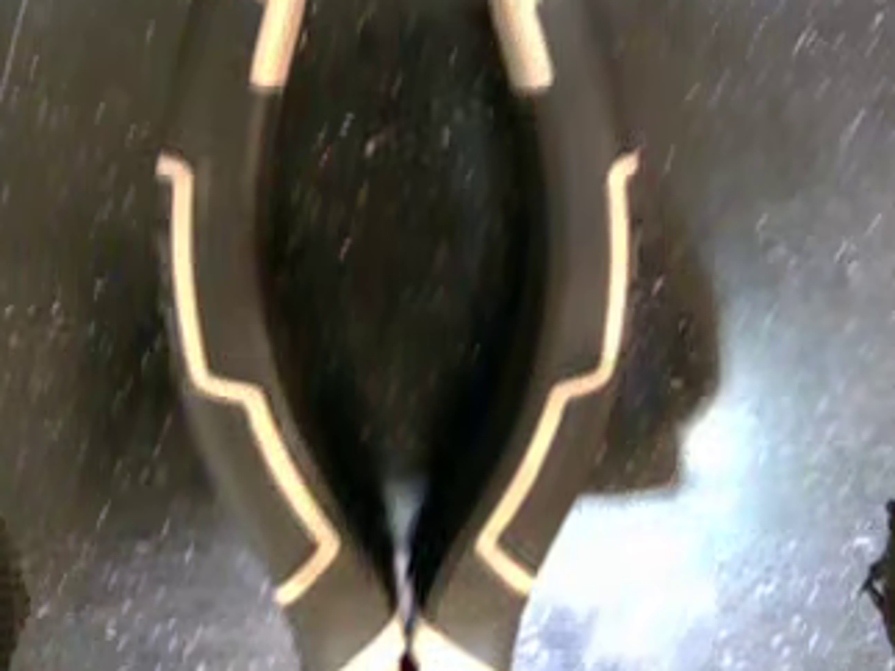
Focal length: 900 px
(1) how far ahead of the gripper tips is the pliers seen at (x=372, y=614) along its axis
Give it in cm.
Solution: 0.7 centimetres
